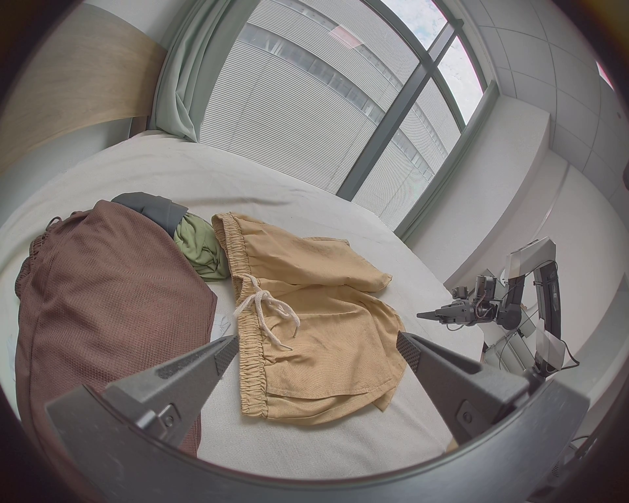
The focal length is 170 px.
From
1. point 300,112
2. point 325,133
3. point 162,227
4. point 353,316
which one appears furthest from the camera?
point 325,133

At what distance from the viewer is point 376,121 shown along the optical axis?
1.148 metres

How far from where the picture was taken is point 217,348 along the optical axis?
0.230 feet

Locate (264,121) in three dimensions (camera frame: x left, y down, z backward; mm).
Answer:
(317, -837, -891)

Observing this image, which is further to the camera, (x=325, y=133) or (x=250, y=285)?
(x=325, y=133)

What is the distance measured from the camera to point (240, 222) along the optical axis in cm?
27.5

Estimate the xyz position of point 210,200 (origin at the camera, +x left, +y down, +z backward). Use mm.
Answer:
(271, -135, -388)

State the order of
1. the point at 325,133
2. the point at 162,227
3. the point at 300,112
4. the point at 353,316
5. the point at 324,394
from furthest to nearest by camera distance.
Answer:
the point at 325,133, the point at 300,112, the point at 353,316, the point at 162,227, the point at 324,394

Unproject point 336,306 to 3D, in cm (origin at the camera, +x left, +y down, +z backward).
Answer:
(-4.4, 10.6, -32.1)

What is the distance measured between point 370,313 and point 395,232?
1890 mm

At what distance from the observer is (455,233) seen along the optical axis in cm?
154.4

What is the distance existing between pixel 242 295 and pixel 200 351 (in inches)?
6.43

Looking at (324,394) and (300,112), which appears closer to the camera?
(324,394)

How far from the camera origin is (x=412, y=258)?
3.555ft

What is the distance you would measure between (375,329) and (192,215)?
43.2 cm

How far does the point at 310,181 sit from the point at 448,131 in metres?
1.671

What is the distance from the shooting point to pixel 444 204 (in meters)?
1.644

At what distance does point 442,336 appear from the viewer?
0.451 metres

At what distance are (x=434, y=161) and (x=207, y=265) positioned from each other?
222.8 cm

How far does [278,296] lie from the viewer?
0.887 feet

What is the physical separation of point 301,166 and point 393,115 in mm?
898

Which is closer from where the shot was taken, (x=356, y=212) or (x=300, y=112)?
(x=300, y=112)

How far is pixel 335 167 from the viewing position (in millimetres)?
1332
